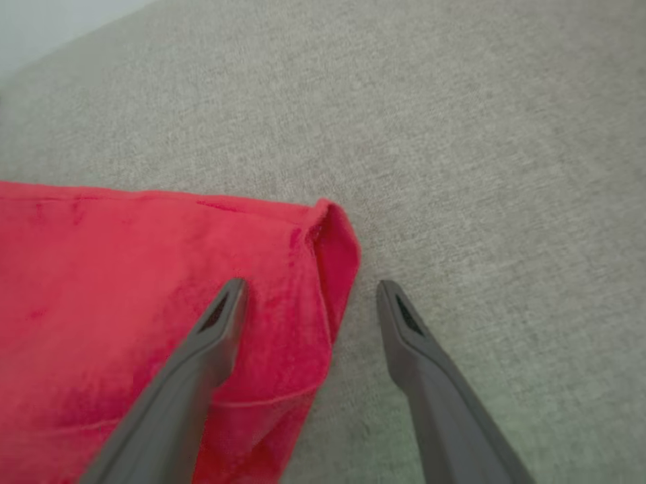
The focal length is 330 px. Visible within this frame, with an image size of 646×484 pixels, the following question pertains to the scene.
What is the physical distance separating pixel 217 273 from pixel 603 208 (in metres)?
0.13

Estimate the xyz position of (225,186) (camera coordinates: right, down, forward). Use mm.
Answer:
(-39, -22, 133)

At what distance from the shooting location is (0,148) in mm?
180

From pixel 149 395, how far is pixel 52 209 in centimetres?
10.7

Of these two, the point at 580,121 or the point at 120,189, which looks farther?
the point at 120,189

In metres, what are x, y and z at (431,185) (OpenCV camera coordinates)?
(0.038, -0.020, 0.118)

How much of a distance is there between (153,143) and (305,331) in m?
0.12

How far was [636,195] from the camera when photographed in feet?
0.35

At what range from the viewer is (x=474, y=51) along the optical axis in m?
0.14

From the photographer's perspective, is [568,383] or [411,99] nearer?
[568,383]

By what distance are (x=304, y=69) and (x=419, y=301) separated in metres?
0.12

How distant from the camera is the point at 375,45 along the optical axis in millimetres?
155

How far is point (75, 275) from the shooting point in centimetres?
11.8

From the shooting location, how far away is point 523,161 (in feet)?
0.38

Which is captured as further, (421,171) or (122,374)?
(421,171)

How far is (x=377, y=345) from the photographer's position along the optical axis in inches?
3.83

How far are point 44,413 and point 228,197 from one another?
9.0 cm

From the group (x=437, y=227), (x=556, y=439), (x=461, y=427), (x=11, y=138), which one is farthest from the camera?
(x=11, y=138)

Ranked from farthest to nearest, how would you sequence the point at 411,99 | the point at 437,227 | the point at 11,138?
1. the point at 11,138
2. the point at 411,99
3. the point at 437,227

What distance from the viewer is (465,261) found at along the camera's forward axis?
0.343 ft

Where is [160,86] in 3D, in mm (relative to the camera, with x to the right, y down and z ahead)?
(-83, -80, 173)

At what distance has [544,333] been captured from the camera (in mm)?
92

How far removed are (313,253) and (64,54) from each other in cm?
24.1
